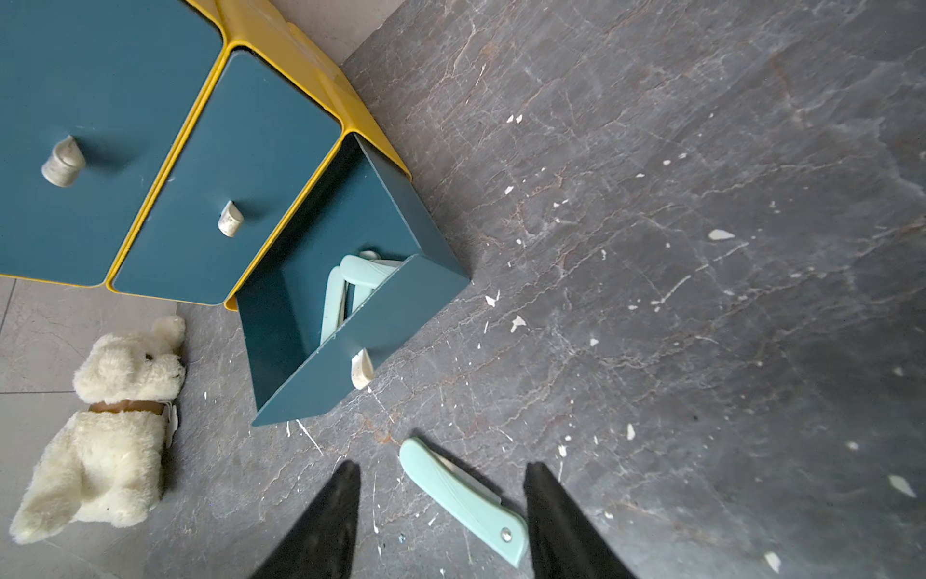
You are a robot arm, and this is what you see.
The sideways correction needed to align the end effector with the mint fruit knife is 1.6cm right.
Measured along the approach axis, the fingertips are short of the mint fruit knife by 6.1cm.
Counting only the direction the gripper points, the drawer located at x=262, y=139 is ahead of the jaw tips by 15.7cm.
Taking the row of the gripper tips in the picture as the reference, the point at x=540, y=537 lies below it.
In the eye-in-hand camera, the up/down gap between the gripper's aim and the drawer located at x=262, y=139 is 7.6cm up.
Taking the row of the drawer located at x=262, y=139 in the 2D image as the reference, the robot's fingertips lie below it.
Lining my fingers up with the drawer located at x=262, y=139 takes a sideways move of 11.7cm left.
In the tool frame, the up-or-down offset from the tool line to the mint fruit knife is 11.1cm down.
